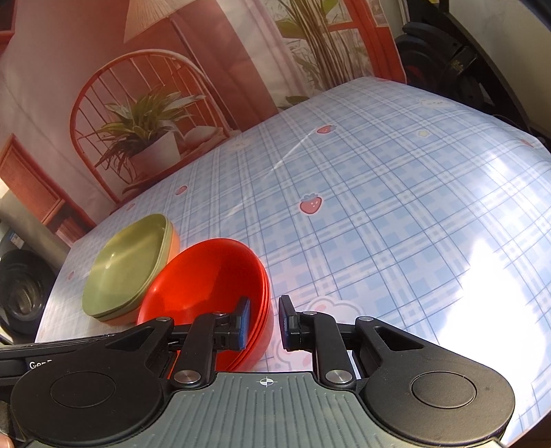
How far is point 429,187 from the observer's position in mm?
205

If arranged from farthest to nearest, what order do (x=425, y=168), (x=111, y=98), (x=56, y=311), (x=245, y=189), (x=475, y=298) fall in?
(x=111, y=98) → (x=56, y=311) → (x=245, y=189) → (x=425, y=168) → (x=475, y=298)

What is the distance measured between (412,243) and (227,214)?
0.719 ft

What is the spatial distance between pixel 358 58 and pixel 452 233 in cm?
56.0

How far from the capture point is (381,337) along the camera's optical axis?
7.2 cm

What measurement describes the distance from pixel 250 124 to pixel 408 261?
1.831 feet

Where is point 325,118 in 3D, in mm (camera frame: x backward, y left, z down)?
(-374, -97, -195)

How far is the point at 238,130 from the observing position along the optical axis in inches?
24.39

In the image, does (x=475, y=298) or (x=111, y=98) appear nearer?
(x=475, y=298)

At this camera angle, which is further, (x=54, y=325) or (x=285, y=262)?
(x=54, y=325)

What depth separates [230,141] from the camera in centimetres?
49.7

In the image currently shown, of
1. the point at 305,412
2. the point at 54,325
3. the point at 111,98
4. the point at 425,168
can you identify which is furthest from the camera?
the point at 111,98

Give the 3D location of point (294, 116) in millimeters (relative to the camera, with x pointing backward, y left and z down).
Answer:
(-433, -54, -226)

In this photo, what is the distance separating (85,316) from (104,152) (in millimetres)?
443

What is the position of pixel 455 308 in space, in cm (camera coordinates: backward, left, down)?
(-13.6, -13.1, 4.7)

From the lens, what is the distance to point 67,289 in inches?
17.38

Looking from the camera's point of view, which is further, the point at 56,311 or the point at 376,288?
the point at 56,311

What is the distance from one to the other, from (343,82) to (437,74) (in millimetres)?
293

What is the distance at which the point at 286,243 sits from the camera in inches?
9.64

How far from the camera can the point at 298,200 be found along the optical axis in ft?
0.91

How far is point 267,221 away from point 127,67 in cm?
51.6

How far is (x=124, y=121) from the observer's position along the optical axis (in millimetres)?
522

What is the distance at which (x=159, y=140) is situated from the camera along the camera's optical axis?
22.78 inches
